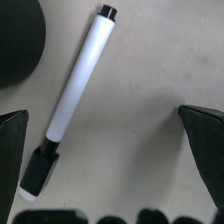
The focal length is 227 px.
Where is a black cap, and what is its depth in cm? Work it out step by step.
Position in the image: (39, 172)
Edges: (26, 166), (50, 177)
Size in pixels = sqrt((50 - 26)^2 + (177 - 166)^2) = 26 px
True size: about 1.4 cm
Distance from the camera = focal length * true size / size in pixels = 227 * 1.4 / 26 = 12.2 cm
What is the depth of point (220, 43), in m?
0.096
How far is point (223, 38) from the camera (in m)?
0.095
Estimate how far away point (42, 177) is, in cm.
12.1
